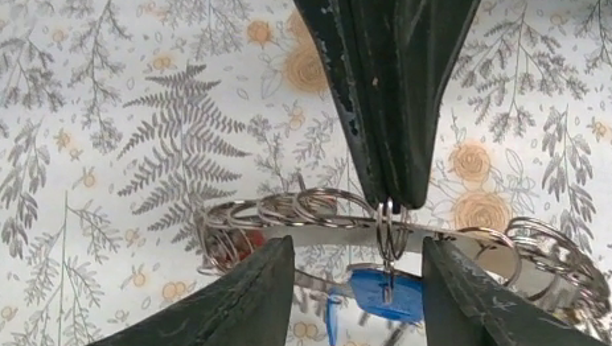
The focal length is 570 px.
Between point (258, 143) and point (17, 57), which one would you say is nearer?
point (258, 143)

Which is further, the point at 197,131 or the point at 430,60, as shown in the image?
the point at 197,131

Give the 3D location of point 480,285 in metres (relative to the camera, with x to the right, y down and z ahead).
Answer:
(0.032, 0.021, 0.102)

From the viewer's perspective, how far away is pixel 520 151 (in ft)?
1.311

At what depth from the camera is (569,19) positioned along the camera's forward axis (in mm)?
427

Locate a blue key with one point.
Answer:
(386, 292)

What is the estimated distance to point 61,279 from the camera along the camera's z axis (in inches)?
16.53

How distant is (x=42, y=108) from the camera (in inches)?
18.47

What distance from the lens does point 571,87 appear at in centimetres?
40.9

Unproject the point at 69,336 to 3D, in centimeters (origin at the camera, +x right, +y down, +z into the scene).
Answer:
(-16.2, 11.3, 40.5)

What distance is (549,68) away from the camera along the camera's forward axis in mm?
417

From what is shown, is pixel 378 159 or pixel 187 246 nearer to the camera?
pixel 378 159

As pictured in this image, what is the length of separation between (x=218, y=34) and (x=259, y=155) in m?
0.111

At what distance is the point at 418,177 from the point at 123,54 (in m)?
0.402

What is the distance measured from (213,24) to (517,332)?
43.0 centimetres

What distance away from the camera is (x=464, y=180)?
0.399 m

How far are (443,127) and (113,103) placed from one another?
25.7 cm

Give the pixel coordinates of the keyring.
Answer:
(538, 256)

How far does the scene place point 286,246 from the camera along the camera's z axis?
135 millimetres

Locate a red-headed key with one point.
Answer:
[250, 243]
